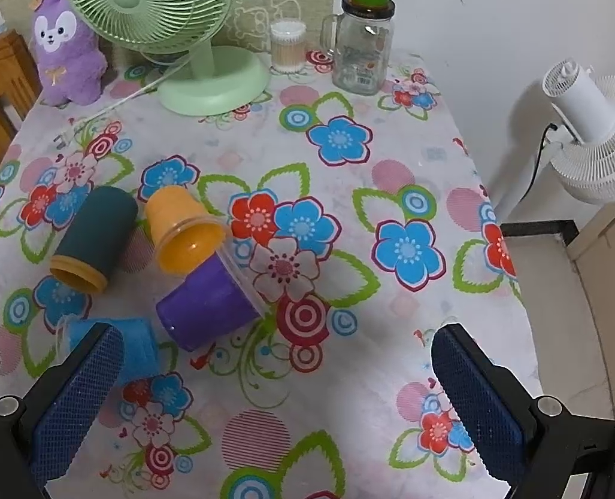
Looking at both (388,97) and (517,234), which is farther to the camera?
(517,234)

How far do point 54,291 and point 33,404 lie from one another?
34.7cm

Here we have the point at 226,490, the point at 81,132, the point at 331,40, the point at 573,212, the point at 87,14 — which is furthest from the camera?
the point at 573,212

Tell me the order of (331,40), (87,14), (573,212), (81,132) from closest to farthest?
1. (87,14)
2. (81,132)
3. (331,40)
4. (573,212)

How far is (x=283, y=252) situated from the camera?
14.67 inches

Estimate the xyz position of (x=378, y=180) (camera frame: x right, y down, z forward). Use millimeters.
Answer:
(85, -80, 424)

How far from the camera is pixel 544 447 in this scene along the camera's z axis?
0.057 metres

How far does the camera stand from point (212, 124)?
18.33 inches

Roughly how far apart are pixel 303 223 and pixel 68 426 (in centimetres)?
33.3

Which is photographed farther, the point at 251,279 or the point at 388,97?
the point at 388,97

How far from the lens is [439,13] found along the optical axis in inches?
20.28

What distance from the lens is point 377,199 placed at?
0.410 metres

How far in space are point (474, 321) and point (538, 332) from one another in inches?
40.47

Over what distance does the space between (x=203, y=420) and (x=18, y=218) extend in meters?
0.362

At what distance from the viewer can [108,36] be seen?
33.9 cm

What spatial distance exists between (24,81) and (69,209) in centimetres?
34.7

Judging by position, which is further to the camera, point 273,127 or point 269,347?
point 273,127

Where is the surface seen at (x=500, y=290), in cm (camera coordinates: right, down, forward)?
(20.8, 4.7, 35.7)

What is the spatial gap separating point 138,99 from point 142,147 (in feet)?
0.393

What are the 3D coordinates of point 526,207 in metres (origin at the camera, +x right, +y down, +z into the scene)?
(0.764, -0.129, 1.114)

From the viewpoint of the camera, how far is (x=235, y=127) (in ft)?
1.521

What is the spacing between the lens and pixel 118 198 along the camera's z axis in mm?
342

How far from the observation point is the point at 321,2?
19.50 inches
